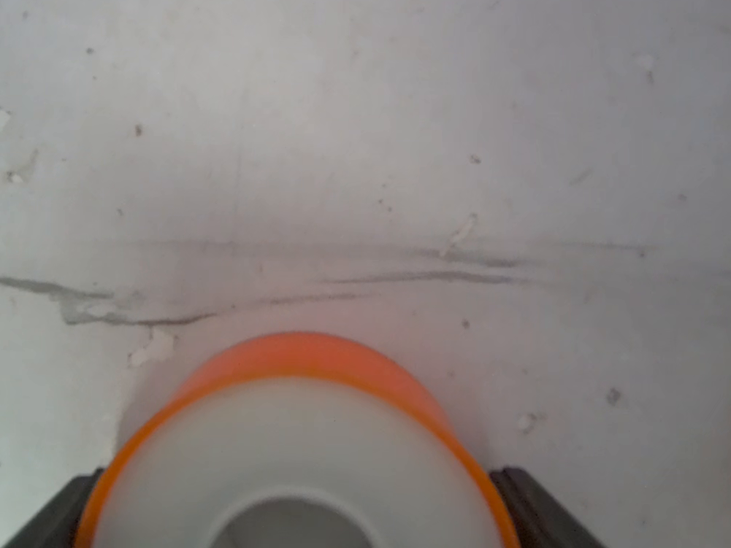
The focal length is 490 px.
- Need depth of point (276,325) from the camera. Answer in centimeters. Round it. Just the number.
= 10
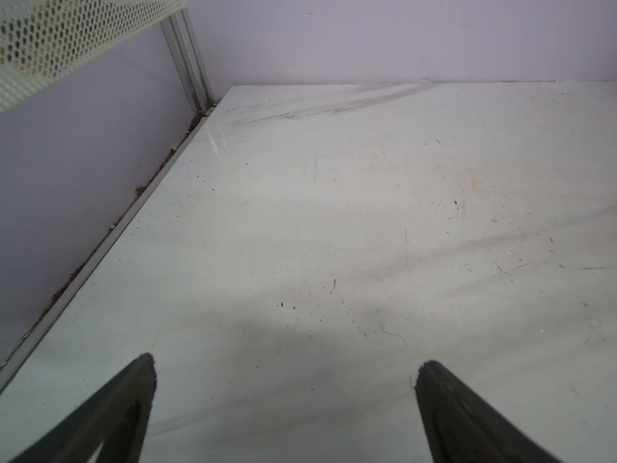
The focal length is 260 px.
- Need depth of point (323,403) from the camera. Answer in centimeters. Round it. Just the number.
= 15
